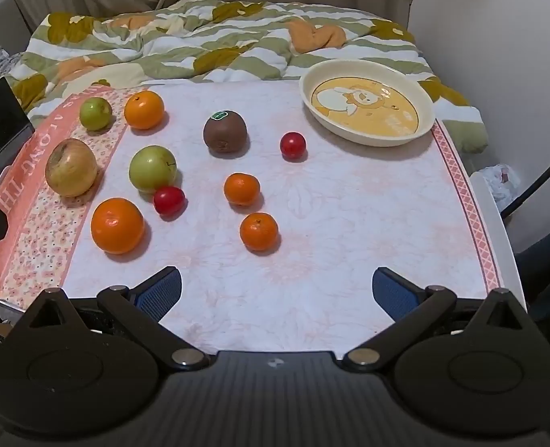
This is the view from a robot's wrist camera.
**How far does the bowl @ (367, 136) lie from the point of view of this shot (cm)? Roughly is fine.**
33 centimetres

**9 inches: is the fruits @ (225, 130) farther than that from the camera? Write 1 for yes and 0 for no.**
1

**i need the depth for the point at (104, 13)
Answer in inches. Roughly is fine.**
42 inches

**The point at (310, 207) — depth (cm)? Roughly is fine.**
32 centimetres

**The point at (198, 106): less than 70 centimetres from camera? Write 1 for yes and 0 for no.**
1

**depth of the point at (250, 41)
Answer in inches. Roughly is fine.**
34 inches

